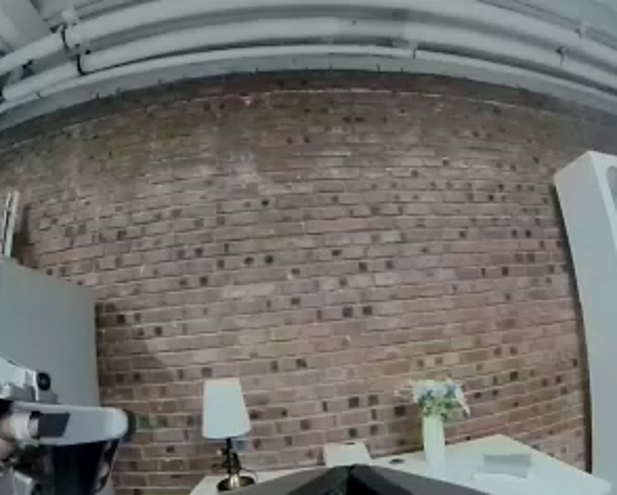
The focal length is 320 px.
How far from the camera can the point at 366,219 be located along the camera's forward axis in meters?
1.32

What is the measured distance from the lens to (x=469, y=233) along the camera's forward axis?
4.280 ft

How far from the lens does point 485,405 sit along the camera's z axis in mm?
1078

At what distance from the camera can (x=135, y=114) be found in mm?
1512

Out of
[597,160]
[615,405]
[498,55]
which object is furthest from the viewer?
[498,55]

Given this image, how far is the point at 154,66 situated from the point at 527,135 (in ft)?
6.17

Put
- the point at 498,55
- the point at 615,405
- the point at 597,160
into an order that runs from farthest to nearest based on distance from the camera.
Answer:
the point at 498,55, the point at 597,160, the point at 615,405

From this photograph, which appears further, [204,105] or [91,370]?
[204,105]

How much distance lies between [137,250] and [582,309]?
199.1cm

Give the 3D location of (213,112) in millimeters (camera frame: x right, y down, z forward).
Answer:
(-453, -642, 1496)

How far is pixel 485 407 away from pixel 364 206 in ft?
3.30

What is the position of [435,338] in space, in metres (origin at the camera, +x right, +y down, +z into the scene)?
(0.509, 0.358, 1.169)

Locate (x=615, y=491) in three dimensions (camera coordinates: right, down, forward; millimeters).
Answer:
(1324, 1008, 719)

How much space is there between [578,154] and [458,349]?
4.617 ft

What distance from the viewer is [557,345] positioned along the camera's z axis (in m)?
1.15

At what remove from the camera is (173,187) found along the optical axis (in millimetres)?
1378

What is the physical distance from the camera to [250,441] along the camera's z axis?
1.06 metres

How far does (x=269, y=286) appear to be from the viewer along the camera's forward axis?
124.0cm

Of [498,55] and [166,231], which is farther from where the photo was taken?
[498,55]

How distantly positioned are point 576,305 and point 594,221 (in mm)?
429

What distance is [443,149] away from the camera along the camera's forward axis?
1435mm

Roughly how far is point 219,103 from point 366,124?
695 mm

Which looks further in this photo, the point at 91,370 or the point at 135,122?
the point at 135,122
